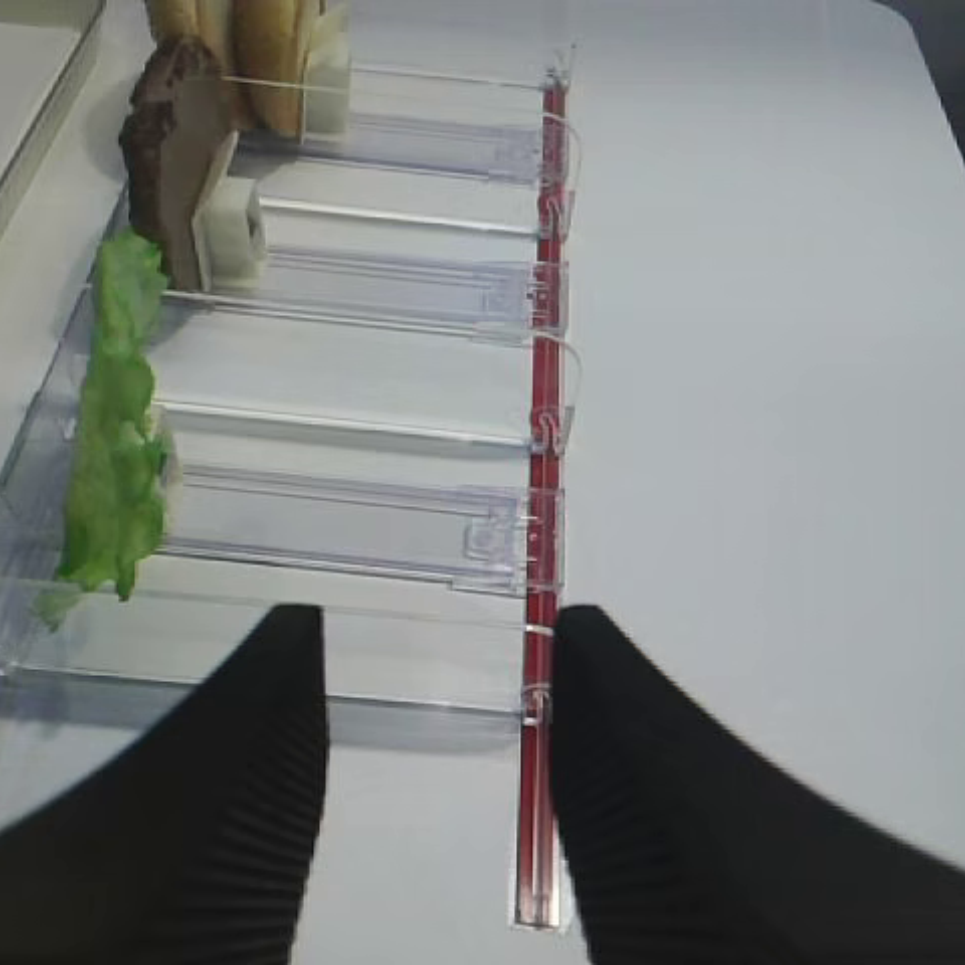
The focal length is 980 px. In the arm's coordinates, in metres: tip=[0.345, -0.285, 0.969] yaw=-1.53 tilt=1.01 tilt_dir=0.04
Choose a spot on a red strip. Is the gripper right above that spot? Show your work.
Red strip: at (545, 463)
Where the gripper would land: (432, 929)
Offset right in the image ≈ 0.039 m
Offset up in the image ≈ 0.156 m
Image right, in the arm's axes = (cos(yaw), sin(yaw)) = (cos(-1.53), sin(-1.53)) = (0.041, -0.999)
Image up, in the arm's axes = (-sin(yaw), cos(yaw)) = (0.999, 0.041)
Move = offset right × image right + offset up × image up = 0.039 × (0.041, -0.999) + 0.156 × (0.999, 0.041) = (0.157, -0.033) m
Goal = tip + move = (0.345, -0.285) + (0.157, -0.033) = (0.502, -0.318) m
Length of the move = √(0.157² + (-0.033)²) = 0.160 m
Lined up (within 0.02 m)? 0.160 ≥ 0.02, so no
